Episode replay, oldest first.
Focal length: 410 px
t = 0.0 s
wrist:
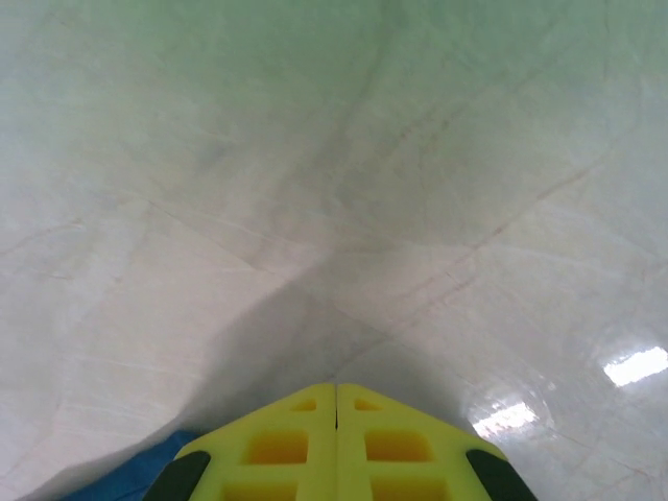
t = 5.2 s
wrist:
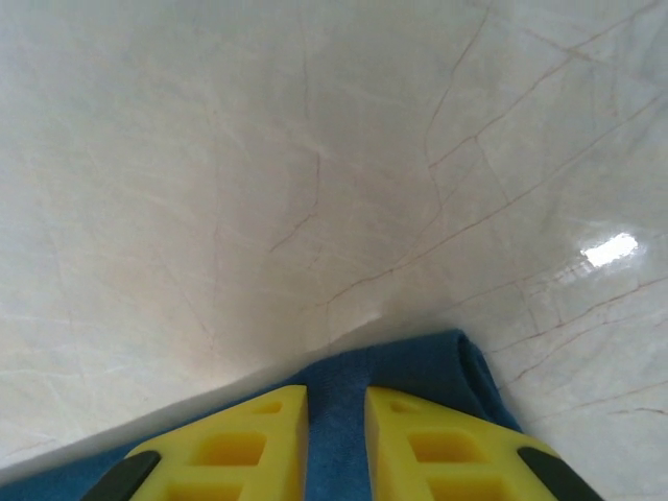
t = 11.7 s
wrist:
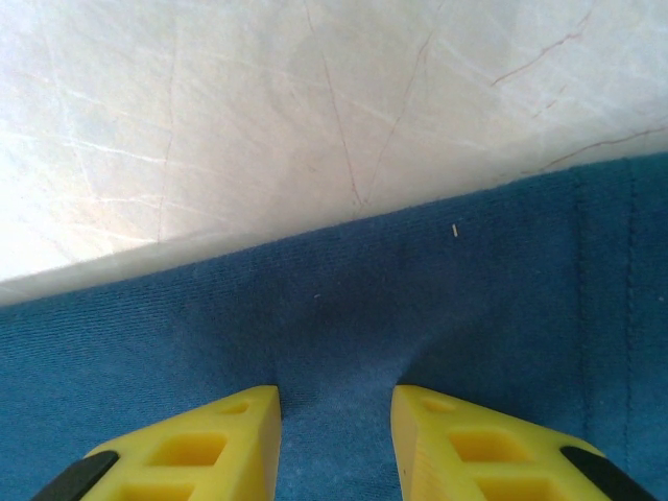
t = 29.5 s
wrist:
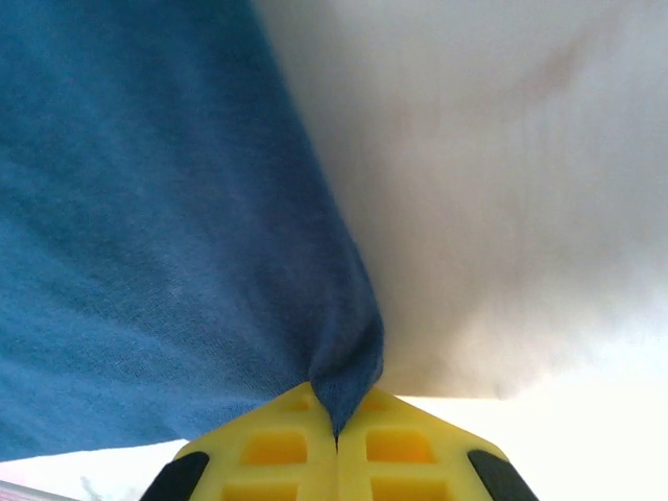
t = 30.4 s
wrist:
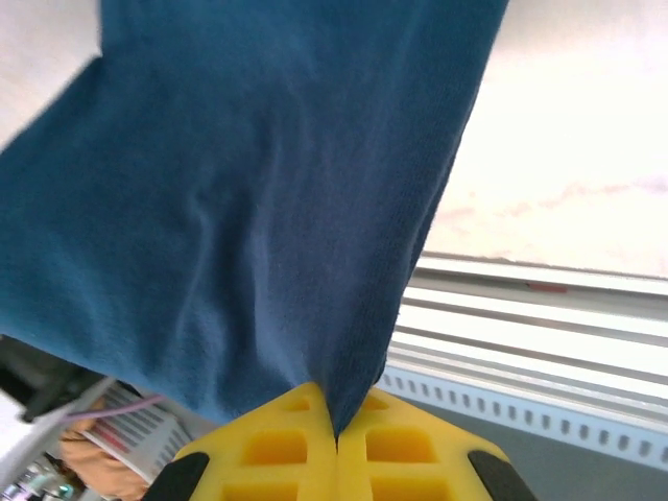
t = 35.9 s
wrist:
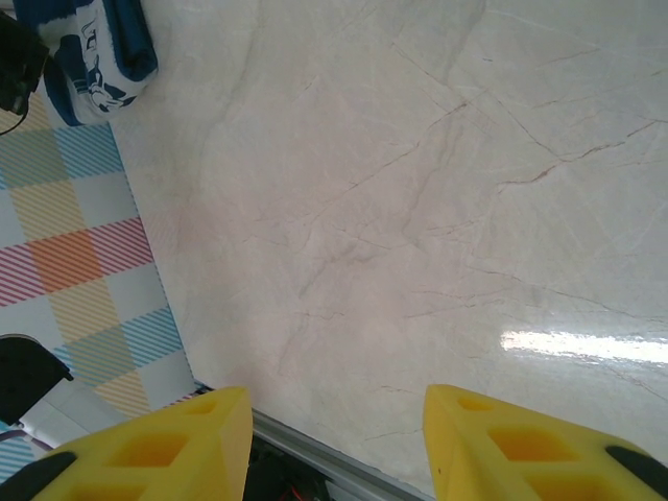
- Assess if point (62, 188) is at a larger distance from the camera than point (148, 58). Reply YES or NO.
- YES.
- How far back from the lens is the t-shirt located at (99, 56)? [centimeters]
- 46.2 cm.
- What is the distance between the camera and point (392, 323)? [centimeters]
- 30.0 cm.
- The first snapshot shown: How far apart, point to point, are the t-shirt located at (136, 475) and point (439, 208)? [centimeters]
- 15.1 cm.
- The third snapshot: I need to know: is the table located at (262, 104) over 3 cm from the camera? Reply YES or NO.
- YES.
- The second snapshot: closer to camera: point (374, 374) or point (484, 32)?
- Point (484, 32).
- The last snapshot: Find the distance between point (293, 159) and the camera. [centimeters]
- 33.1 cm.
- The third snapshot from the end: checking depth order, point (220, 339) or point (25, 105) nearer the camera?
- Point (25, 105).
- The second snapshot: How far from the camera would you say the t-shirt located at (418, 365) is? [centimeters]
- 8.6 cm.
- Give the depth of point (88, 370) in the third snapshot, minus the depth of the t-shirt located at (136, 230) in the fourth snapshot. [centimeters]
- 2.7 cm.
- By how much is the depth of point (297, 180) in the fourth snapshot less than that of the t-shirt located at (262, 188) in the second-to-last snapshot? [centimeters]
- 12.3 cm.
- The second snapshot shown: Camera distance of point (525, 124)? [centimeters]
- 6.6 cm.
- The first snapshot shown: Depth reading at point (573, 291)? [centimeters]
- 11.1 cm.
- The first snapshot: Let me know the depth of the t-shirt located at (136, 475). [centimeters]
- 15.8 cm.
